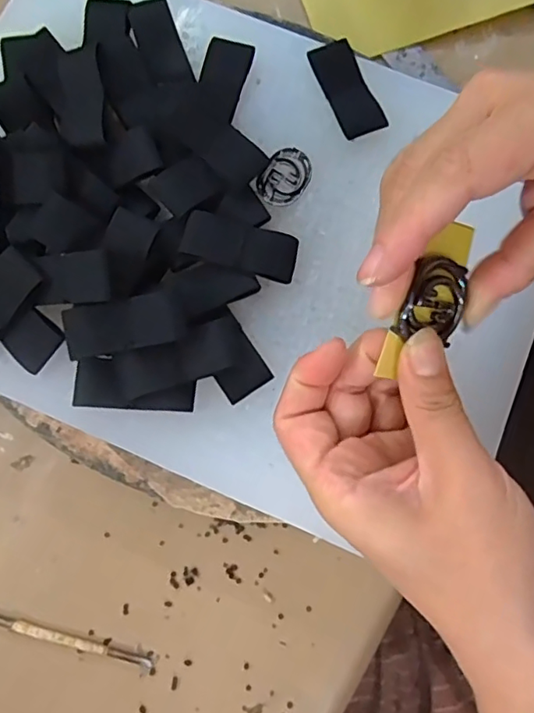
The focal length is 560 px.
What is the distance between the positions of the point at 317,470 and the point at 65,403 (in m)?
0.149

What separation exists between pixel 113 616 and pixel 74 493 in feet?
0.221

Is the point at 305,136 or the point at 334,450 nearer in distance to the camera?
the point at 334,450

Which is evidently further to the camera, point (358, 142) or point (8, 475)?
point (8, 475)

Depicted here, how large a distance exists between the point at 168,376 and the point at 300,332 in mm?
71

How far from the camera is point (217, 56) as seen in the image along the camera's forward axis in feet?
1.014

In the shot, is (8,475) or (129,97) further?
(8,475)

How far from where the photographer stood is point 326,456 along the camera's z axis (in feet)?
0.668

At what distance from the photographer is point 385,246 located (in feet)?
0.532

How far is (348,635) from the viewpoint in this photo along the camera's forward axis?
1.003 ft

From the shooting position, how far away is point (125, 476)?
311mm

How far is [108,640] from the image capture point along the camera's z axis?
31.6 cm

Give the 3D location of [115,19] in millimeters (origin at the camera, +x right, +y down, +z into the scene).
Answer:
(-89, -198, 315)

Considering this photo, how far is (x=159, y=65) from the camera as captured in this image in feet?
1.000

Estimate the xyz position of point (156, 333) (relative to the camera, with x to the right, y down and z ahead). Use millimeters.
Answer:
(-53, -12, 275)

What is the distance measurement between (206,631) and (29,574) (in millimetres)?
100

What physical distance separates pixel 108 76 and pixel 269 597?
0.292m

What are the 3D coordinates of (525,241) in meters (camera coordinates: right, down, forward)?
(0.093, -0.041, 0.190)

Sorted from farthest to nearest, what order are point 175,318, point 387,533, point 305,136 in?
point 305,136, point 175,318, point 387,533

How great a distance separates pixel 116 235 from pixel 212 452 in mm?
118

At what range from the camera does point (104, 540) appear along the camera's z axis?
0.323 metres

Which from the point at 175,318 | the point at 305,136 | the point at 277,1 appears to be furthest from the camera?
the point at 277,1

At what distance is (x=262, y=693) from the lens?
30.5 centimetres
